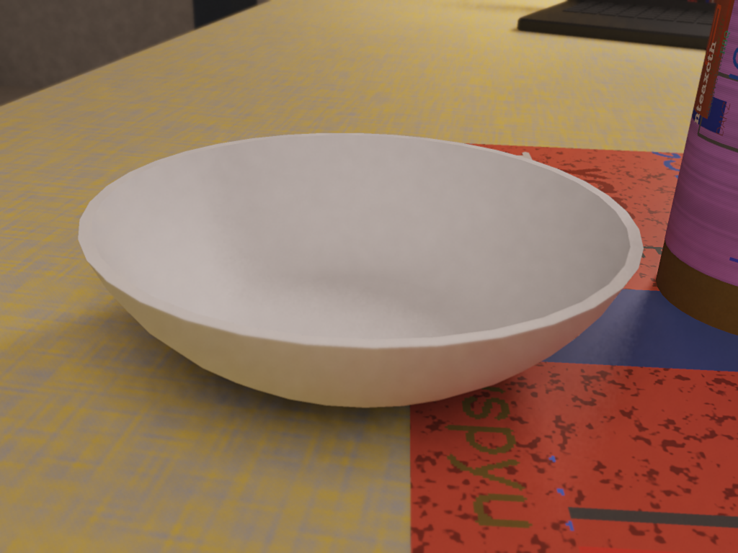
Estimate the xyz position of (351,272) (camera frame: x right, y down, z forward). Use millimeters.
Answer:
(-6, -1, 244)

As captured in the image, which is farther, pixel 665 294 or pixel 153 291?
pixel 665 294

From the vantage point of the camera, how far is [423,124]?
16.79 inches

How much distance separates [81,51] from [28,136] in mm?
4189

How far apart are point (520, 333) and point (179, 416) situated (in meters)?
0.09

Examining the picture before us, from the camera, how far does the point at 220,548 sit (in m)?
0.14

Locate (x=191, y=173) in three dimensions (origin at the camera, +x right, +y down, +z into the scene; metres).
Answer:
(-0.055, -0.032, 0.238)

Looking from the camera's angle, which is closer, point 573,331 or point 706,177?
point 573,331

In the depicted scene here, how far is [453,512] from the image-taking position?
15.6 centimetres

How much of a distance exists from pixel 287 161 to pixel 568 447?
135 millimetres

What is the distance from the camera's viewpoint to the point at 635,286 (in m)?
0.25

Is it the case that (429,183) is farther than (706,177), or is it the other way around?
(429,183)

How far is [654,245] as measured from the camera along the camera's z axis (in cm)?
28.2

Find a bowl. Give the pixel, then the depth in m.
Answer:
(359,263), 0.251 m

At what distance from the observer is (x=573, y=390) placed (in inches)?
7.72

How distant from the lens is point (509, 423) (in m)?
0.18

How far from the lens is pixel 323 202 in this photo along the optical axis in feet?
0.85

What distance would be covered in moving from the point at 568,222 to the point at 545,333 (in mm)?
82
